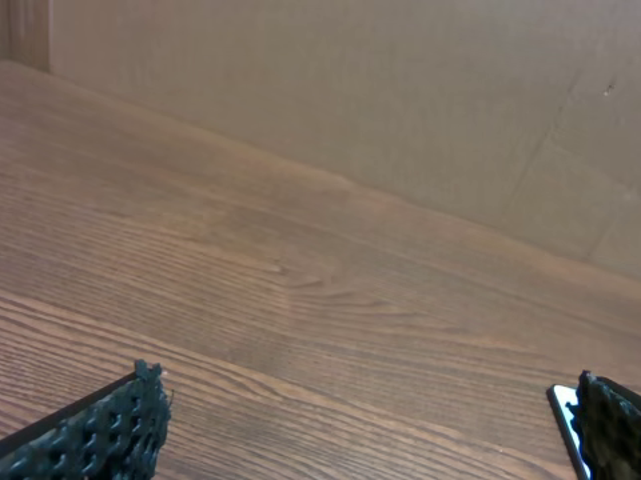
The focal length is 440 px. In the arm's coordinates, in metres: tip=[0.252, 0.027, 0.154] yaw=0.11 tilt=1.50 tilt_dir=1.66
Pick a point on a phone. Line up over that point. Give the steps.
Phone: at (562, 394)
Going straight down, the gripper lands: below the picture
Error right in the picture ≈ 0.222 m
Error up in the picture ≈ 0.187 m
Picture right, in the arm's axes = (cos(yaw), sin(yaw)) = (cos(0.11), sin(0.11)) = (0.994, 0.110)
Picture up, in the arm's axes = (-sin(yaw), cos(yaw)) = (-0.110, 0.994)
Move = error right * picture right + error up * picture up = 0.222 * (0.994, 0.110) + 0.187 * (-0.110, 0.994) = (0.200, 0.210) m
Target = tip + move = (0.252, 0.027) + (0.200, 0.210) = (0.452, 0.237) m
Distance to move = sqrt(0.200^2 + 0.210^2) = 0.290 m
Already lined up (within 0.02 m)? 0.290 >= 0.02, so no
